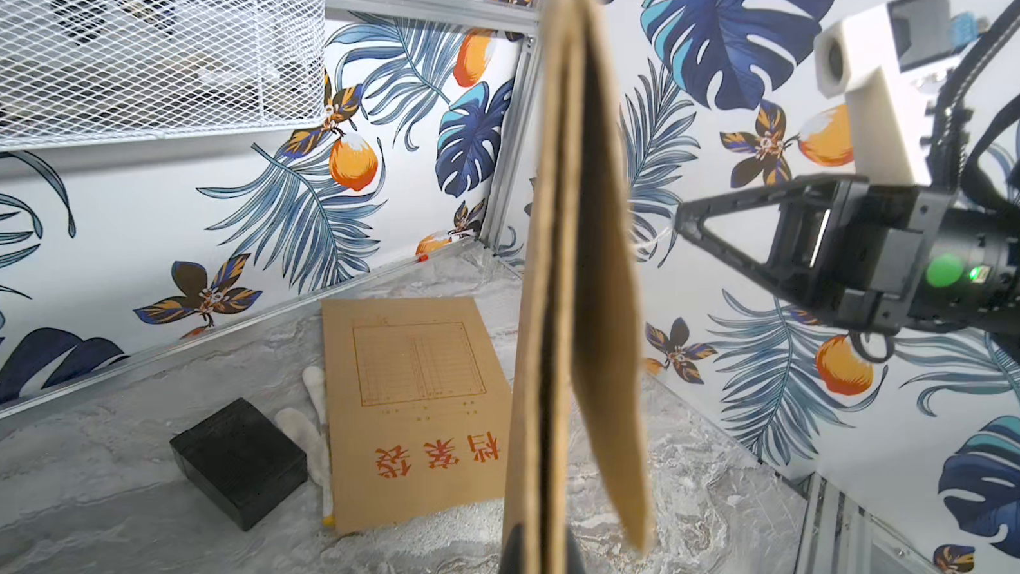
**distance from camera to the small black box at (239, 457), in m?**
0.418

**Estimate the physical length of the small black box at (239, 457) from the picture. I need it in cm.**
10.9

